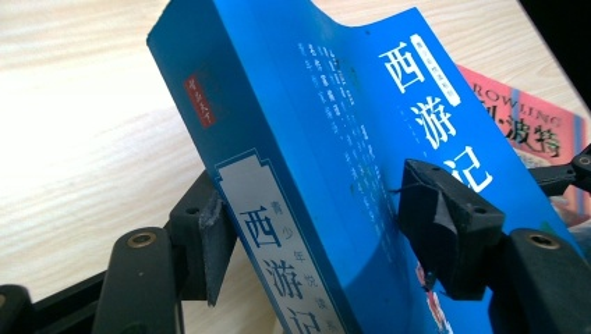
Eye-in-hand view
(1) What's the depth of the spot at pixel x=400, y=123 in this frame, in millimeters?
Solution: About 153 millimeters.
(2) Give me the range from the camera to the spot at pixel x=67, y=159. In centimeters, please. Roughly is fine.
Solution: About 19 centimeters.
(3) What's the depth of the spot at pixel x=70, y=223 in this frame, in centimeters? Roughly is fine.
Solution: About 18 centimeters.
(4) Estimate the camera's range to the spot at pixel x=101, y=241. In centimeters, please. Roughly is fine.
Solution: About 18 centimeters.
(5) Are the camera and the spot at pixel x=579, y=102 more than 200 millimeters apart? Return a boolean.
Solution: True
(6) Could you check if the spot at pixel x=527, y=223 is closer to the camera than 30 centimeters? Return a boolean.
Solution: True
